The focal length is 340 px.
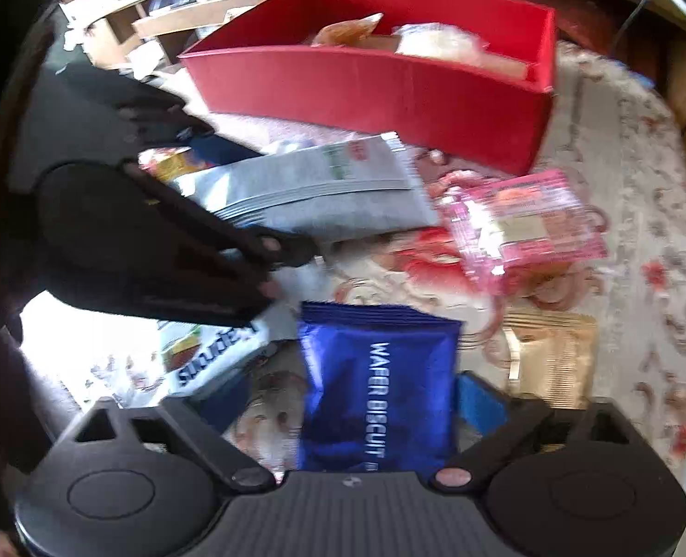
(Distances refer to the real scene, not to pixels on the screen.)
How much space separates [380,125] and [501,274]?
0.427ft

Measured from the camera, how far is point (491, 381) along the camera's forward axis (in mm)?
144

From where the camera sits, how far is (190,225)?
105mm

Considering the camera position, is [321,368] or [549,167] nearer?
[321,368]

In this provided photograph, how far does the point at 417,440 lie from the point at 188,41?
1002mm

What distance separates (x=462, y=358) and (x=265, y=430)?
0.331 ft

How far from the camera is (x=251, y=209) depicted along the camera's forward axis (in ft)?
0.539

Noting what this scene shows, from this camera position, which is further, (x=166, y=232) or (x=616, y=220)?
(x=616, y=220)

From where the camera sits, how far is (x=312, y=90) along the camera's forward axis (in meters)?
0.209

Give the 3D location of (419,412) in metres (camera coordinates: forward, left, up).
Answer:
(0.122, -0.029, -0.051)

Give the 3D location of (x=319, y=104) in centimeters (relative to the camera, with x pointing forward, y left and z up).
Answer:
(22.0, 1.7, 12.2)

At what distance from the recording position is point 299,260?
159 millimetres

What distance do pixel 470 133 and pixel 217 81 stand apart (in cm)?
20.2

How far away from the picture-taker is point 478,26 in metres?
0.245

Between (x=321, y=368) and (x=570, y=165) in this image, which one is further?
(x=570, y=165)

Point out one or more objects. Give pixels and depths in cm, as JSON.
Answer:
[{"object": "blue wafer packet", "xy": [376, 390], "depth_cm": 12.6}]

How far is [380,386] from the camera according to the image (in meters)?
0.127

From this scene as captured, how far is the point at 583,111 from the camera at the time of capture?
8.28 inches
